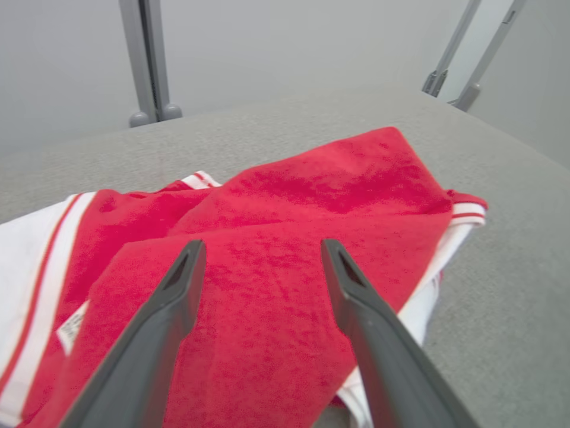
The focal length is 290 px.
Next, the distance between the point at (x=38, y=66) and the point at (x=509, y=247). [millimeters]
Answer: 690 millimeters or so.
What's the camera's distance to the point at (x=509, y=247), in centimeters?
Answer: I'd estimate 30.5 centimeters.
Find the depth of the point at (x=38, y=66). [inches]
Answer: It's roughly 17.0 inches from the lens.
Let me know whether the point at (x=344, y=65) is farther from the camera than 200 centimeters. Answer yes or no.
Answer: no
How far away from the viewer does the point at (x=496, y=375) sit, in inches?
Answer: Approximately 7.9 inches.
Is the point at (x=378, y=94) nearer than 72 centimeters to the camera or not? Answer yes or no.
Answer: yes
